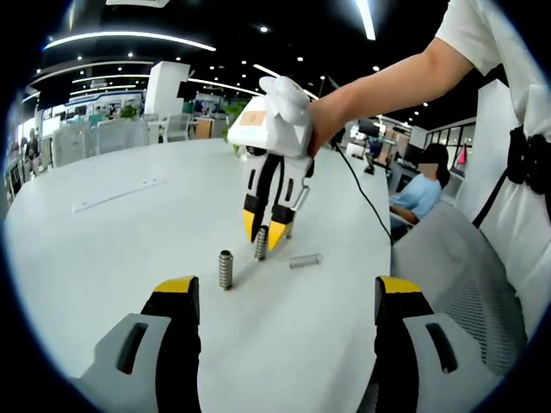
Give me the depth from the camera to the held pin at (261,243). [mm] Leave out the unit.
250
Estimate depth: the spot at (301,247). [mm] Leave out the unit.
313
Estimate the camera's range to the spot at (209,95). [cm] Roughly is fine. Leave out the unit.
540
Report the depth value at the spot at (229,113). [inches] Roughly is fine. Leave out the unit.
29
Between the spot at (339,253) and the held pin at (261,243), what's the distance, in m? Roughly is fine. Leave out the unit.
0.15
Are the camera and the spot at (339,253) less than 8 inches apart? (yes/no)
no
